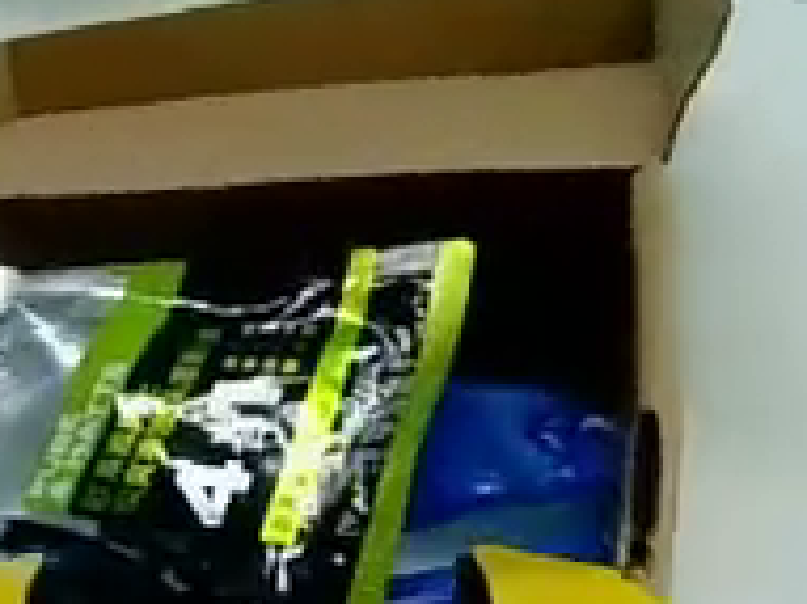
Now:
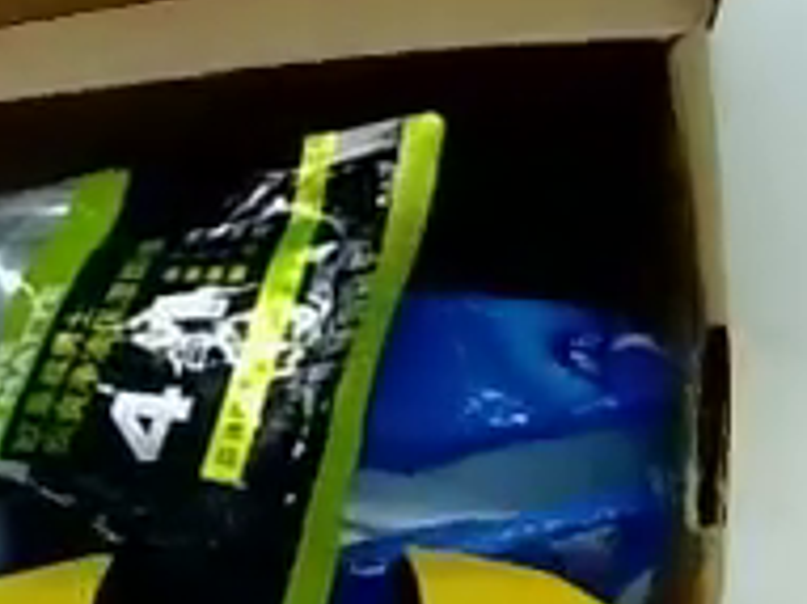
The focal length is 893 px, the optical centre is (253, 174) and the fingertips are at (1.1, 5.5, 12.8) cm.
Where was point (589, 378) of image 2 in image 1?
[555, 454]
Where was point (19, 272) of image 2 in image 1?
[77, 347]
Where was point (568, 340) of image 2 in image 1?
[540, 421]
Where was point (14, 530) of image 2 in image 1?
[82, 578]
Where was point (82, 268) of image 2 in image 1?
[143, 350]
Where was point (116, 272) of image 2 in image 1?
[176, 357]
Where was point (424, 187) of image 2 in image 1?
[458, 304]
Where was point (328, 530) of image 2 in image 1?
[375, 586]
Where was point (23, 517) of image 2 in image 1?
[89, 567]
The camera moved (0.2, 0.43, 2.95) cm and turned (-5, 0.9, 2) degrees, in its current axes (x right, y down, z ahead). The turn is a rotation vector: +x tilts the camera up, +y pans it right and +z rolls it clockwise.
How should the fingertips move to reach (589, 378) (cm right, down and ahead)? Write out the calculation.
Match in image 1: (555, 454)
Lens distortion: large, but it mostly cancels out here
Without the rotation = (555, 454) rotated by (5, -0.9, -2) degrees = (541, 359)
Shift in x = 541 − 589 = -48 px
Pixels from centre = 541 − 253 = 288 px
Depth = (focal length × move right − pixels from centre × move ahead) ÷ shift = (893 × 0.2 − 288 × 2.95) ÷ (-48) = (178.6 − 849.6) ÷ (-48) = -671 ÷ (-48) = 14.0 cm
Right of the camera ≈ 5.7 cm
Down from the camera ≈ 3.4 cm
From the fingertips = (right, down, depth) − fingertips = (5.7, 3.4, 14.0) − (1.1, 5.5, 12.8) = (4.6, -2.1, 1.2) cm
Would closing now pinch that exact spot? no
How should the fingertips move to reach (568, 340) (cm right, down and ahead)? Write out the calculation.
Match in image 1: (540, 421)
Lens distortion: large, but it mostly cancels out here
Without the rotation = (540, 421) rotated by (5, -0.9, -2) degrees = (526, 328)
Shift in x = 526 − 568 = -42 px
Pixels from centre = 526 − 253 = 273 px
Depth = (focal length × move right − pixels from centre × move ahead) ÷ shift = (893 × 0.2 − 273 × 2.95) ÷ (-42) = (178.6 − 805.35) ÷ (-42) = -626.75 ÷ (-42) = 14.9 cm
Right of the camera ≈ 5.6 cm
Down from the camera ≈ 2.9 cm
From the fingertips = (right, down, depth) − fingertips = (5.6, 2.9, 14.9) − (1.1, 5.5, 12.8) = (4.5, -2.6, 2.1) cm
Would closing now pinch that exact spot? no
